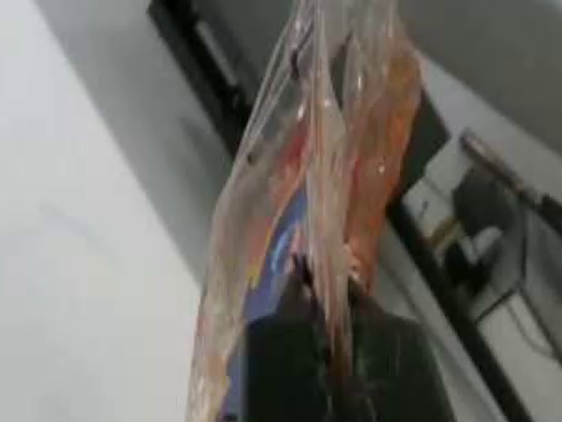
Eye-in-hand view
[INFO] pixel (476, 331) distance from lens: 1.36 metres
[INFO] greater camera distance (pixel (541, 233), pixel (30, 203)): pixel (541, 233)
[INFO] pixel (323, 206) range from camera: 0.14 metres
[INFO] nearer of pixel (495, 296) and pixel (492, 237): pixel (495, 296)
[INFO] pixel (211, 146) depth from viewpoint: 1.04 metres
